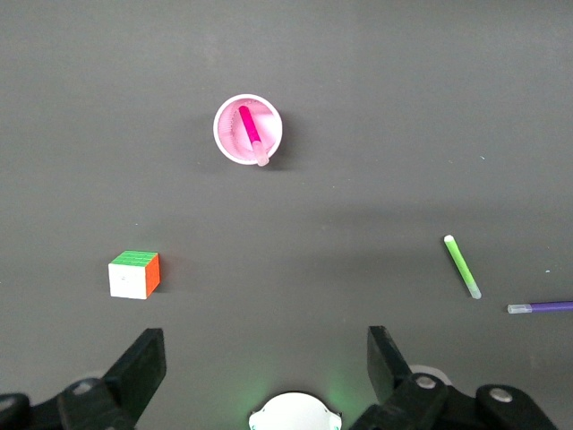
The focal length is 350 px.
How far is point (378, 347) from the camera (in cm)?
13.1
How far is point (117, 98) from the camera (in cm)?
54.3
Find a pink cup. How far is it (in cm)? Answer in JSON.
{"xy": [229, 132], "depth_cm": 51.0}
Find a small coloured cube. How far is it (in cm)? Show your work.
Position in the image: (134, 272)
Opposite edges: (109, 275), (158, 275)
Apparent span = 158 − 109 = 49 px
Actual span ≈ 7.9 cm
Depth = focal length × actual span ÷ apparent span = 350 × 7.9 ÷ 49 = 56.4 cm
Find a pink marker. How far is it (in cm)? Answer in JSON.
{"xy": [260, 151], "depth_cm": 46.0}
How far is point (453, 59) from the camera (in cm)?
50.8
